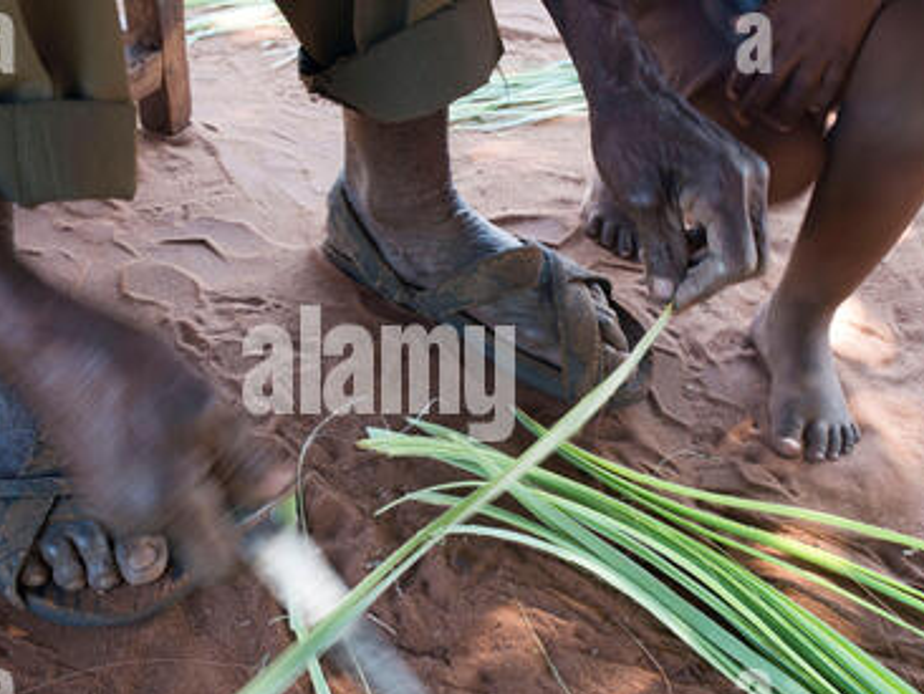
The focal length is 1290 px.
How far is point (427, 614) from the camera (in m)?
0.78
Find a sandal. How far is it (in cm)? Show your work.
Position in the image: (496, 288)
Edge pixels: (329, 230), (650, 367)
Size in pixels = √((650 - 329)² + (367 - 230)²) = 349 px
Real size ≈ 25.0 cm
Depth = focal length · real size / size in pixels = 1290 · 25.0 / 349 = 92.4 cm
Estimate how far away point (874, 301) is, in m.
1.07
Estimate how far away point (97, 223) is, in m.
1.12
